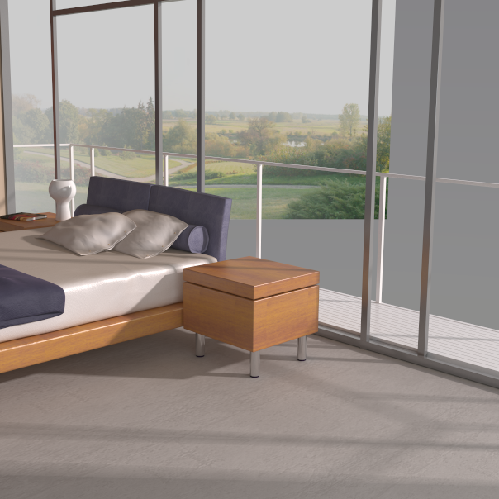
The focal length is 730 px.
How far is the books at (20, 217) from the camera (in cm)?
627.2
